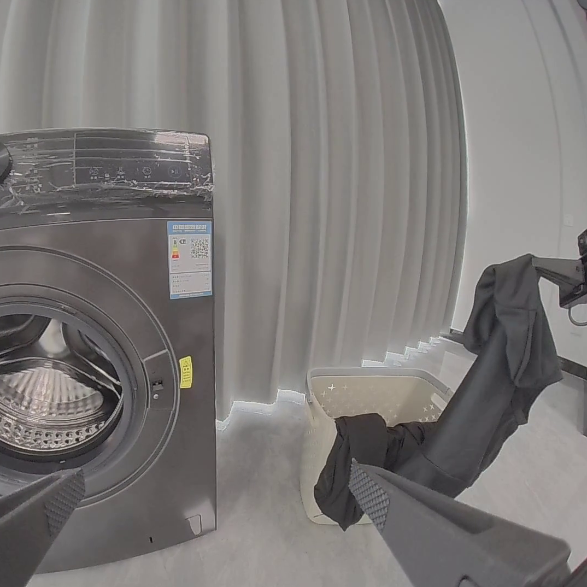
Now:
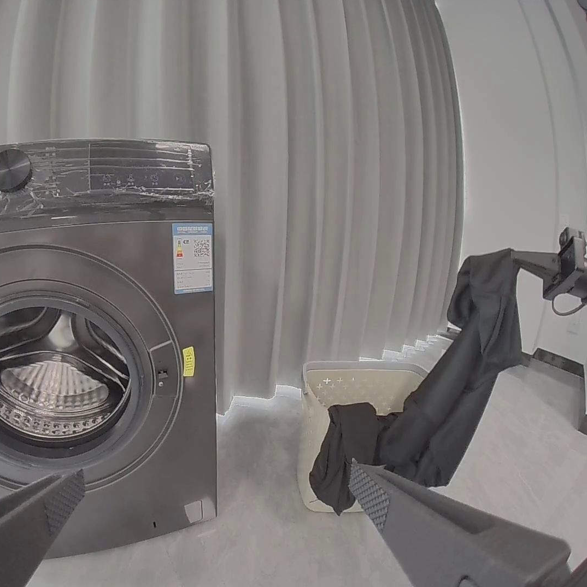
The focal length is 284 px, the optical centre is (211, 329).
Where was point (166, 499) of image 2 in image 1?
[164, 512]
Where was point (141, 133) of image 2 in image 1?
[136, 126]
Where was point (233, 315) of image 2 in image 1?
[233, 318]
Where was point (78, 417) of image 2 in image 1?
[71, 425]
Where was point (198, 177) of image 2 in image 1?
[195, 170]
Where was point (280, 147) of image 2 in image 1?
[282, 144]
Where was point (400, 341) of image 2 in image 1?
[403, 343]
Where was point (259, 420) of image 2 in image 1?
[260, 426]
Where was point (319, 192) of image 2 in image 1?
[322, 190]
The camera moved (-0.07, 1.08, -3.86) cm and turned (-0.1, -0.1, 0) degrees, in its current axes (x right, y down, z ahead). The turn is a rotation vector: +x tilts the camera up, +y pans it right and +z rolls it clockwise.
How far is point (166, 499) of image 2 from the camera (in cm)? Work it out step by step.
In image 1: (164, 512)
Lens distortion: too large to triangulate
Estimated depth ≈ 56.3 cm
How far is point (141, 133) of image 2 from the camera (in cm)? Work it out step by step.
In image 1: (136, 126)
Lens distortion: too large to triangulate
Estimated depth ≈ 72.0 cm
